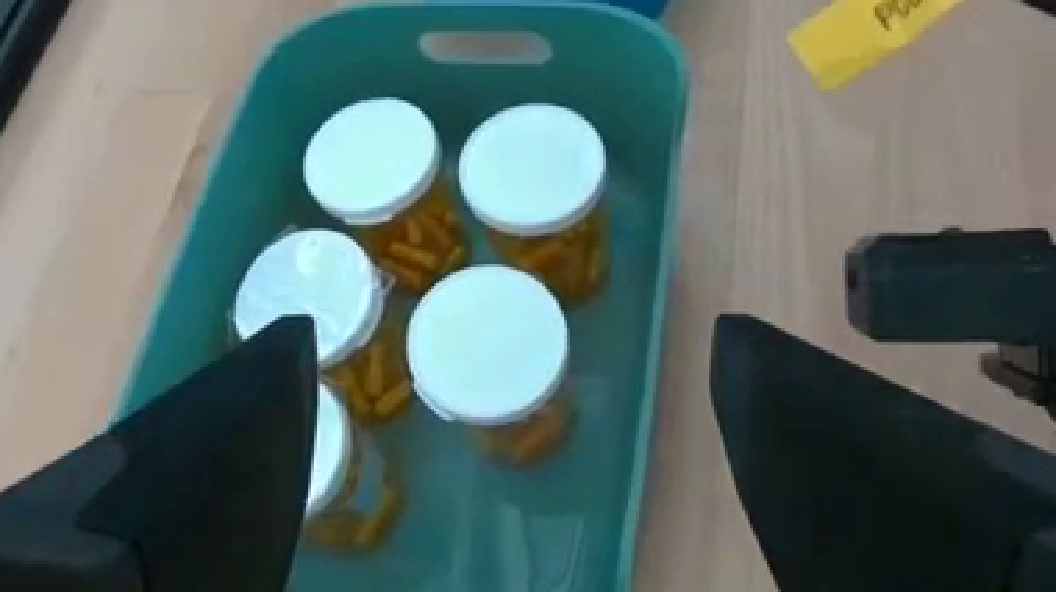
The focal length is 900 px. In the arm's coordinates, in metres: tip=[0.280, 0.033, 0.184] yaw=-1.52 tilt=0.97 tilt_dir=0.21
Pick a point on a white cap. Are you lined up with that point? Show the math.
White cap: at (490, 321)
Spot straight below the gripper: (607, 582)
Offset right in the picture ~ -0.024 m
Offset up in the picture ~ 0.067 m
Picture right, in the arm's axes = (cos(yaw), sin(yaw)) = (cos(-1.52), sin(-1.52)) = (0.051, -0.999)
Picture up, in the arm's axes = (-sin(yaw), cos(yaw)) = (0.999, 0.051)
Move = offset right * picture right + offset up * picture up = -0.024 * (0.051, -0.999) + 0.067 * (0.999, 0.051) = (0.066, 0.027) m
Goal = tip + move = (0.280, 0.033) + (0.066, 0.027) = (0.346, 0.060) m
Distance to move = sqrt(0.066**2 + 0.027**2) = 0.071 m
Lined up (within 0.02 m)? 0.071 >= 0.02, so no
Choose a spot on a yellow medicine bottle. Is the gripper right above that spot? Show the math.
Yellow medicine bottle: at (370, 165)
Spot straight below the gripper: (607, 582)
Offset right in the picture ~ -0.061 m
Offset up in the picture ~ 0.126 m
Picture right, in the arm's axes = (cos(yaw), sin(yaw)) = (cos(-1.52), sin(-1.52)) = (0.051, -0.999)
Picture up, in the arm's axes = (-sin(yaw), cos(yaw)) = (0.999, 0.051)
Move = offset right * picture right + offset up * picture up = -0.061 * (0.051, -0.999) + 0.126 * (0.999, 0.051) = (0.123, 0.067) m
Goal = tip + move = (0.280, 0.033) + (0.123, 0.067) = (0.403, 0.100) m
Distance to move = sqrt(0.123**2 + 0.067**2) = 0.140 m
Lined up (within 0.02 m)? 0.140 >= 0.02, so no
